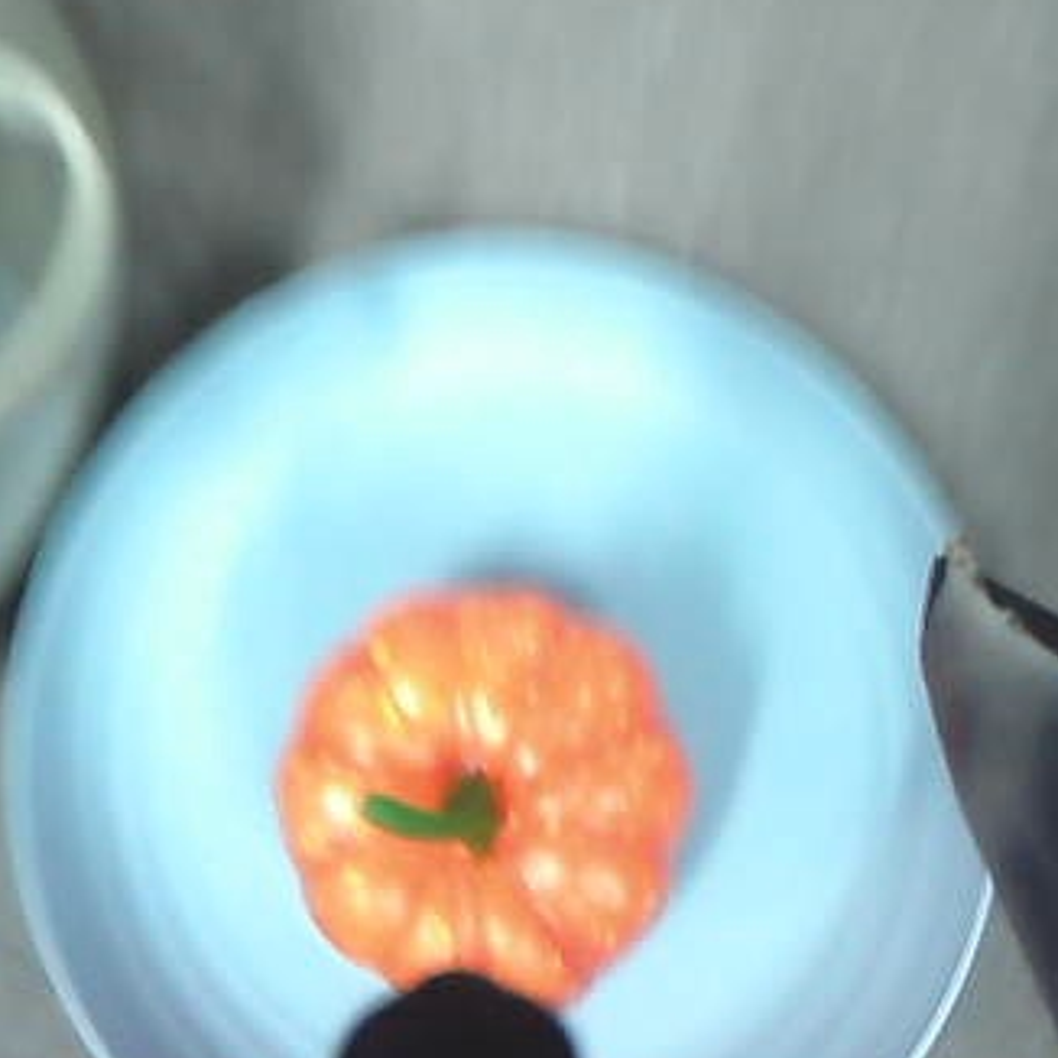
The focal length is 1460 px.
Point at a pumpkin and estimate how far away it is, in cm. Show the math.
Location: (485, 774)
Edges: (284, 764), (687, 815)
Apparent size = √((687 − 284)² + (815 − 764)²) = 406 px
Real size ≈ 7.2 cm
Depth = focal length × real size / apparent size = 1460 × 7.2 / 406 = 25.9 cm
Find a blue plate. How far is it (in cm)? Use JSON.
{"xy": [572, 413], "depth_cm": 33.3}
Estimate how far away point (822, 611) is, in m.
0.313
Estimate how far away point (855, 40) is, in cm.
36.5
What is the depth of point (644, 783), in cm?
25.6
